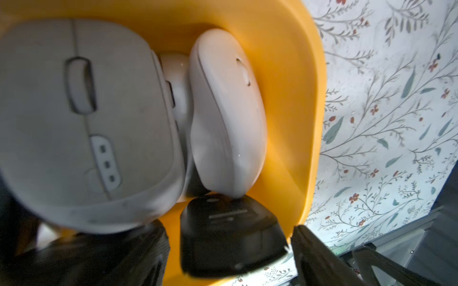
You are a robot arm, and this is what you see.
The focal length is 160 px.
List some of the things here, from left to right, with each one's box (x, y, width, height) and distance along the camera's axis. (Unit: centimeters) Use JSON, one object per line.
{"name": "white computer mouse", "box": [0, 19, 184, 214], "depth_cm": 5.9}
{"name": "white computer mouse", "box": [190, 29, 77, 169], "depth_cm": 8.1}

